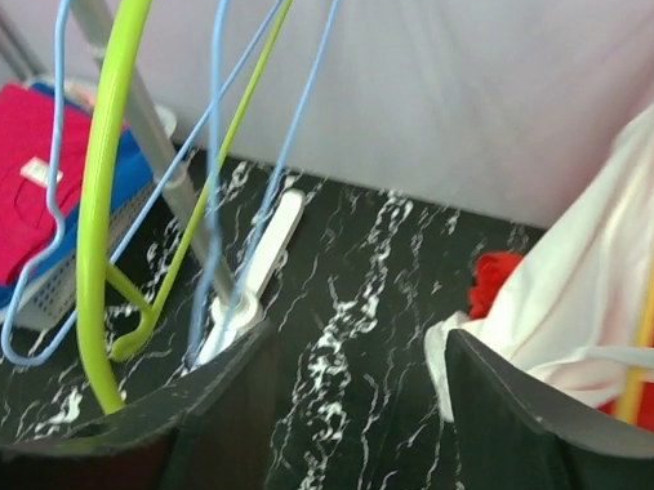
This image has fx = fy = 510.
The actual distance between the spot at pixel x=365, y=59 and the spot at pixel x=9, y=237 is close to 44.6 cm.
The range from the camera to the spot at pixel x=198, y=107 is 72.8 cm.
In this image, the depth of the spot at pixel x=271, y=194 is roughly 71.2 cm.
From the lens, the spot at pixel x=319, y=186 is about 73.9 cm away.
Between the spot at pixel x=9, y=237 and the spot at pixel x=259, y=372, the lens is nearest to the spot at pixel x=259, y=372.
